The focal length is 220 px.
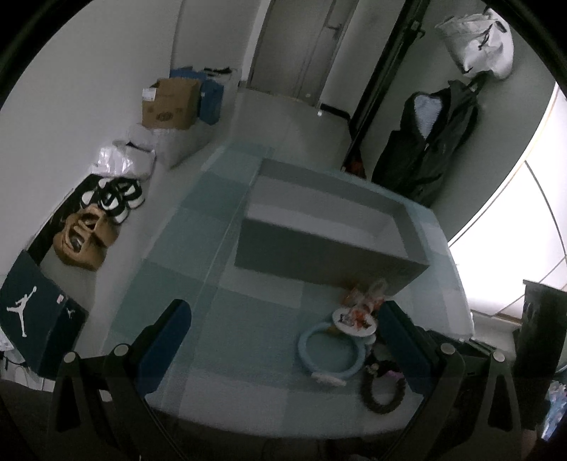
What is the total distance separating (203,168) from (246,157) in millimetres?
72

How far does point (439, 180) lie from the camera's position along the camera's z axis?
1.492 feet

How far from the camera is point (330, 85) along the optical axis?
6.253 ft

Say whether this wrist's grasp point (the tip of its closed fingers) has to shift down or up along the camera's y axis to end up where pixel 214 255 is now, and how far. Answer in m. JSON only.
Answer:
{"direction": "up", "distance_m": 0.023}

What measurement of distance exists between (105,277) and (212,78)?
123.9 centimetres

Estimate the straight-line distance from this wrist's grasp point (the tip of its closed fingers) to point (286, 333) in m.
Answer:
0.051

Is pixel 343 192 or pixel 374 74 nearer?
pixel 343 192

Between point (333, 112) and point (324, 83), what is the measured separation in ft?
1.217

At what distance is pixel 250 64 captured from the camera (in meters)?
1.802

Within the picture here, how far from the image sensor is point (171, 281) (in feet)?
0.530

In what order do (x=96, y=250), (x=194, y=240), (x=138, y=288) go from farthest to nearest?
(x=96, y=250)
(x=194, y=240)
(x=138, y=288)

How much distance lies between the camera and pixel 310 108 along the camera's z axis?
206.4cm

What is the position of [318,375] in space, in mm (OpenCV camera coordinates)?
(27, 99, 138)

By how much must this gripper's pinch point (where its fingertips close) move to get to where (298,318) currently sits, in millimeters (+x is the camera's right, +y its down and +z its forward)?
(14, 30, 45)

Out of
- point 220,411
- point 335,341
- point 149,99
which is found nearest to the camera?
point 220,411

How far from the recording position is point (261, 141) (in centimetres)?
123.0

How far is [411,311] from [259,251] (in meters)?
0.186

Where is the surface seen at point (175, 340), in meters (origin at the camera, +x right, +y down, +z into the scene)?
(-0.047, 0.043, 0.080)

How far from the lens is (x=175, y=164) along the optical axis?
0.876 meters

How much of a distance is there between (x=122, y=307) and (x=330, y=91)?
2582 mm

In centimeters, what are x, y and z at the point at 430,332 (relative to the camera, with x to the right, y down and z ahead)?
(15.9, 9.7, 17.9)

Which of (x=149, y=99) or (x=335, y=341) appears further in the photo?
(x=149, y=99)

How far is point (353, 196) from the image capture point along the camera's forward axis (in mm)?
237

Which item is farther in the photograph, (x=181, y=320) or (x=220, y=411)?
(x=220, y=411)

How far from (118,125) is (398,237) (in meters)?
1.111

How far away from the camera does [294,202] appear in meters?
0.246

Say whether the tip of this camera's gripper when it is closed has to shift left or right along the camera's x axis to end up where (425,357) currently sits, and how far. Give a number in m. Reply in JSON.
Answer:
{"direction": "right", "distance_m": 0.052}
